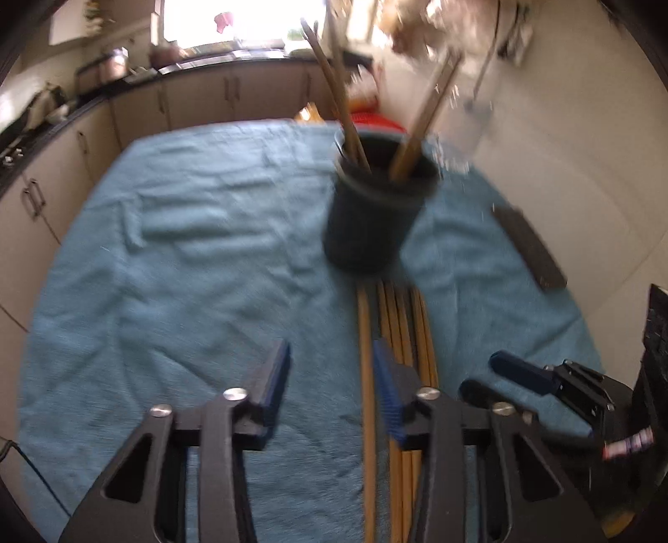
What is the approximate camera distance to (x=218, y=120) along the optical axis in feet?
3.598

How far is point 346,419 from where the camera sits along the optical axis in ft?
0.500

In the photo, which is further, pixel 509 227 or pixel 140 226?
pixel 509 227

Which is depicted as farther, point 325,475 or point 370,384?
point 370,384

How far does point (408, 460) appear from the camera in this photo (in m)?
0.133

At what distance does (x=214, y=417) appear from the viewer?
0.063m

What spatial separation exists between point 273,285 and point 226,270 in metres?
0.045

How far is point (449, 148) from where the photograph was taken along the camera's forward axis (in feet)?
1.317

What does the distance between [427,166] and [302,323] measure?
0.523 ft

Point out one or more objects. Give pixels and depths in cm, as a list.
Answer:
- holder (371,208): 16.8 cm

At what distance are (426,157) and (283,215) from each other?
6.02 inches

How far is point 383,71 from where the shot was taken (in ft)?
2.986

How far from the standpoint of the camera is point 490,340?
205 millimetres

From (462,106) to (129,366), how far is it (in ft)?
1.839

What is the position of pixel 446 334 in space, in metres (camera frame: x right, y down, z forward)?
(0.099, 0.048, 0.203)

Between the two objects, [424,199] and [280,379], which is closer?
[280,379]

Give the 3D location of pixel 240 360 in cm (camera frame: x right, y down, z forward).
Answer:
(-6.5, 5.8, 16.6)

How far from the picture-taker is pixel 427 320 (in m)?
0.204
